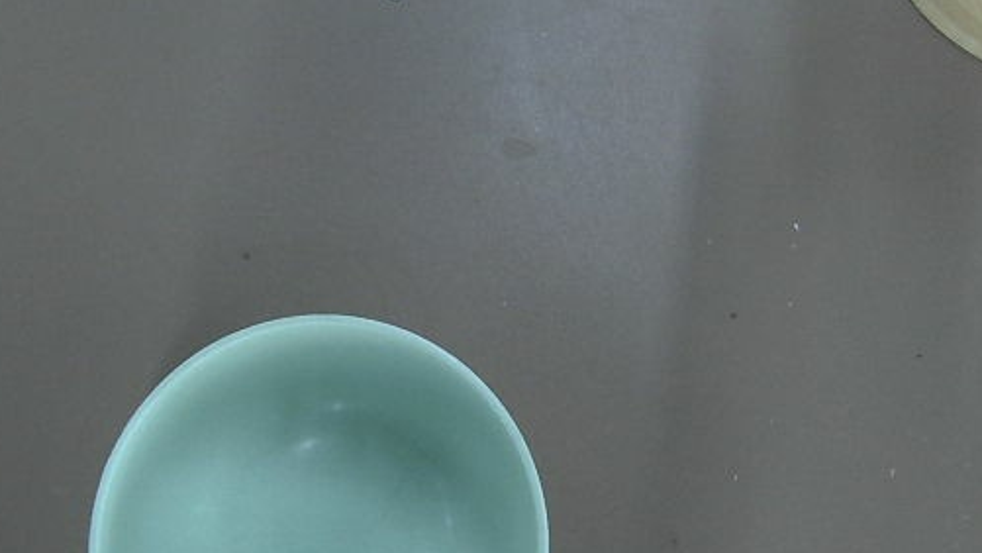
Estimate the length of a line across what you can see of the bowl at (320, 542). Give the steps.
True size ≈ 13.4 cm
Edge pixels: (91, 552), (547, 552)
Size in pixels = 547 − 91 = 456 px
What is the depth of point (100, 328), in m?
0.34
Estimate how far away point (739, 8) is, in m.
0.37
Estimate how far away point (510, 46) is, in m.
0.36
